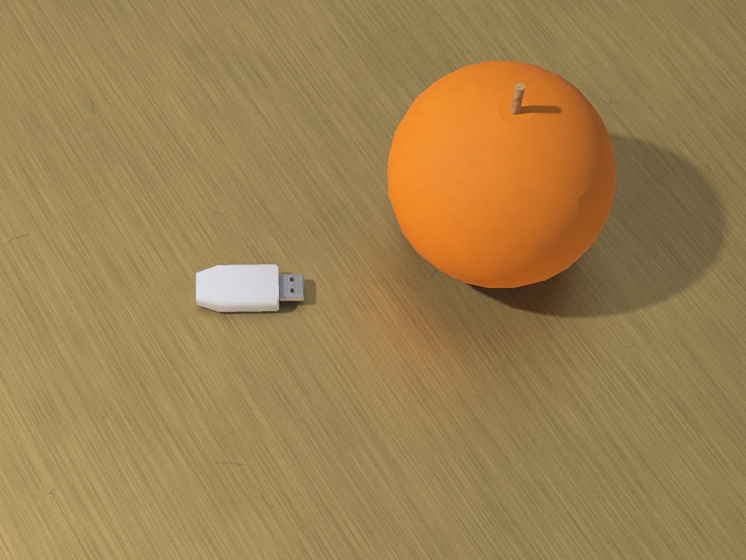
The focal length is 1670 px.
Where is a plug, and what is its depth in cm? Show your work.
Location: (246, 288)
Opposite edges: (196, 288), (303, 288)
Size in the image = 303 - 196 = 107 px
Actual size ≈ 3.0 cm
Depth = focal length × actual size / size in the image = 1670 × 3.0 / 107 = 46.8 cm
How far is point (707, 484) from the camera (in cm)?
44.4
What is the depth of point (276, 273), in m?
0.463
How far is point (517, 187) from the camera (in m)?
0.428
